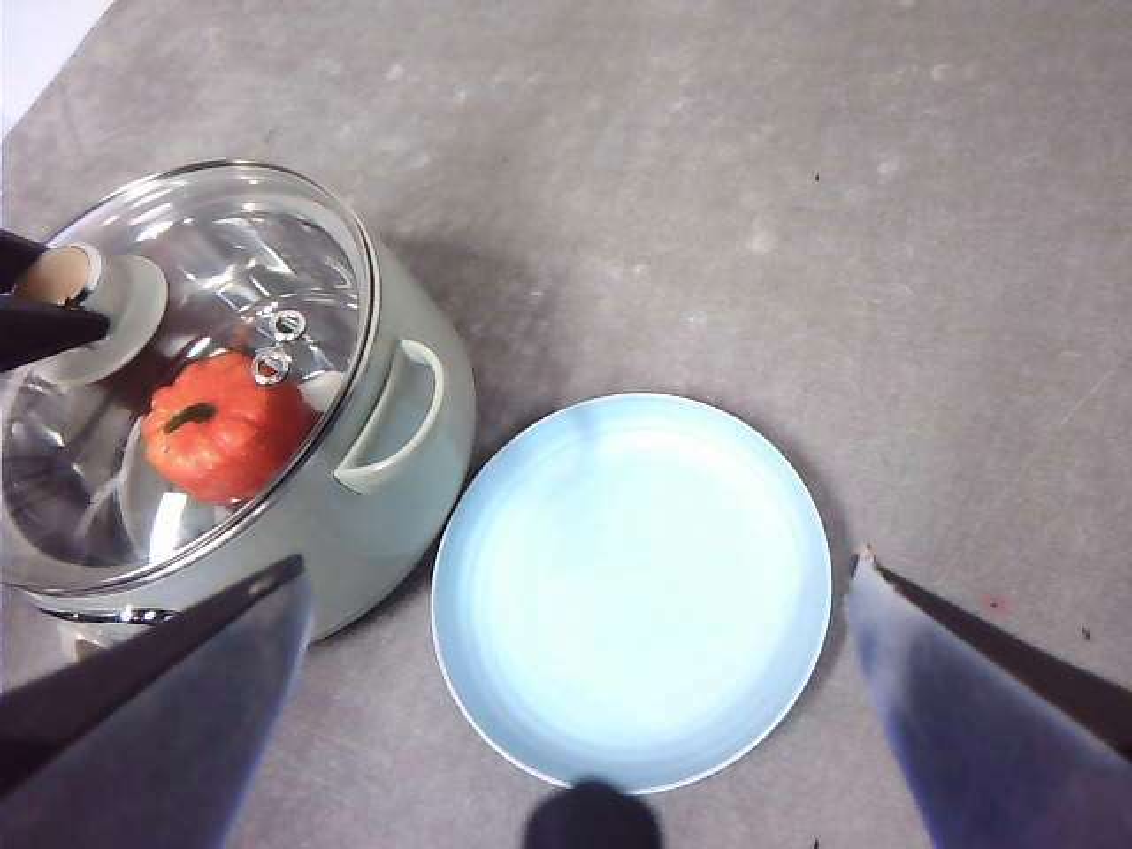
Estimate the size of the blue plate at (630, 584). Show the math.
Physical size ≈ 19.8 cm
Edges: (435, 569), (828, 614)
Apparent size = √((828 − 435)² + (614 − 569)²) = 396 px
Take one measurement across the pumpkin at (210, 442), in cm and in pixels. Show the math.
Physical size ≈ 6.4 cm
Edges: (182, 486), (253, 379)
Apparent size = √((253 − 182)² + (486 − 379)²) = 128 px
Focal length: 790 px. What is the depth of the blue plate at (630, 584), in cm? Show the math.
Distance = focal length × physical size ÷ apparent size = 790 × 19.8 ÷ 396 = 39.5 cm
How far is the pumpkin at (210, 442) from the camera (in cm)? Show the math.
Distance = focal length × physical size ÷ apparent size = 790 × 6.4 ÷ 128 = 39.5 cm
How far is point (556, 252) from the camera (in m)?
0.530
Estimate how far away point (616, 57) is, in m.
0.602
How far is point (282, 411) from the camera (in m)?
0.414
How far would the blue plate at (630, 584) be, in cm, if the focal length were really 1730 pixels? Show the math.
Distance = focal length × physical size ÷ apparent size = 1730 × 19.8 ÷ 396 = 86.5 cm
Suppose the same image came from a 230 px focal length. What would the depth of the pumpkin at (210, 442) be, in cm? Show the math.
Distance = focal length × physical size ÷ apparent size = 230 × 6.4 ÷ 128 = 11.5 cm
